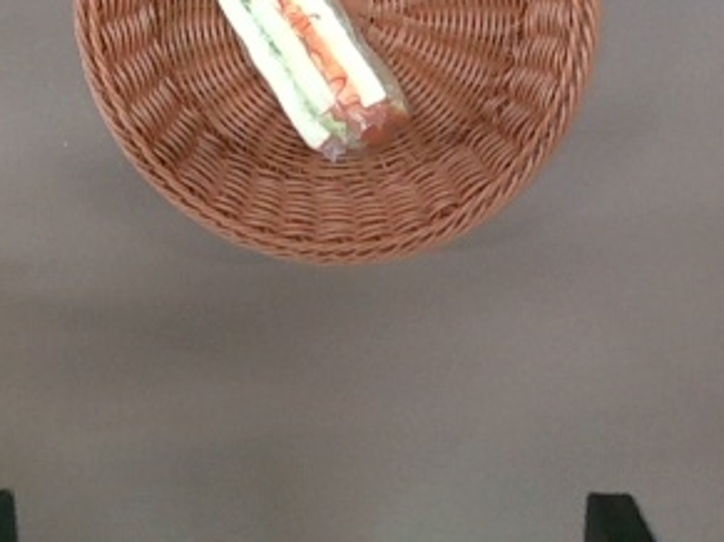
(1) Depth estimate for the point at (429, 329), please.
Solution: About 660 millimetres.
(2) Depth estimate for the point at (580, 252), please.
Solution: About 640 millimetres.
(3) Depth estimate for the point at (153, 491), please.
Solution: About 706 millimetres.
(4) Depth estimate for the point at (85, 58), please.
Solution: About 541 millimetres.
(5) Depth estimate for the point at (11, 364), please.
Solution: About 669 millimetres.
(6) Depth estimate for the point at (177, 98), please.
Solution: About 587 millimetres.
